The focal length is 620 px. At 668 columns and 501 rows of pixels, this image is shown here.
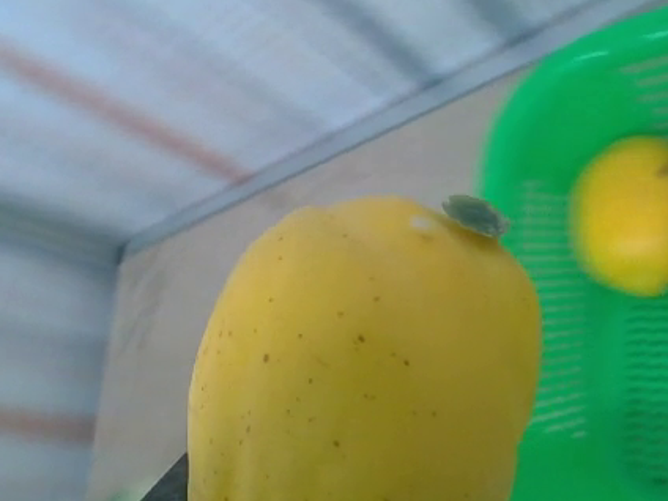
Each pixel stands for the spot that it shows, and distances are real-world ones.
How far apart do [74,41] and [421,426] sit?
1.799 ft

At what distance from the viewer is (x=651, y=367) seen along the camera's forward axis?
34.1cm

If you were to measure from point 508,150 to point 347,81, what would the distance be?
25.1 centimetres

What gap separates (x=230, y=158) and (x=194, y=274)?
141 millimetres

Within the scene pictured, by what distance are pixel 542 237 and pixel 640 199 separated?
0.052 meters

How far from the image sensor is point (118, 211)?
81.8 centimetres

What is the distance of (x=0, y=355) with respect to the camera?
0.773 metres

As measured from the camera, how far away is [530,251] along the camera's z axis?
339 mm

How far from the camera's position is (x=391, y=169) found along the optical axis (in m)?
0.537

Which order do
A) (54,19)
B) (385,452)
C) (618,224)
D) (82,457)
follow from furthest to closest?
(82,457), (54,19), (618,224), (385,452)

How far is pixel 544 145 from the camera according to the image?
1.137 feet

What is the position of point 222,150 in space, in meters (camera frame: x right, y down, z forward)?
(-0.120, -0.108, 0.670)

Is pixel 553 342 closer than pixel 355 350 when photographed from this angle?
No

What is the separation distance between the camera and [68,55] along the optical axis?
541 millimetres

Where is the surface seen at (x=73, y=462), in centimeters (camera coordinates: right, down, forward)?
(-34.6, 28.1, 80.5)

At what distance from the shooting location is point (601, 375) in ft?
1.152

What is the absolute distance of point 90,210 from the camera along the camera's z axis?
32.12 inches

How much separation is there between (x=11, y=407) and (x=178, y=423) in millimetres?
274

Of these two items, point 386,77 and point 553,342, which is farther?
point 386,77

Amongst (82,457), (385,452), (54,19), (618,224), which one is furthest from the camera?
(82,457)

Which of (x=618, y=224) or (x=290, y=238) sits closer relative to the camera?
(x=290, y=238)

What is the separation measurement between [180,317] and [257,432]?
66.2 cm

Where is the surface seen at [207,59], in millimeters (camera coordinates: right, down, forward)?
(-110, -166, 539)
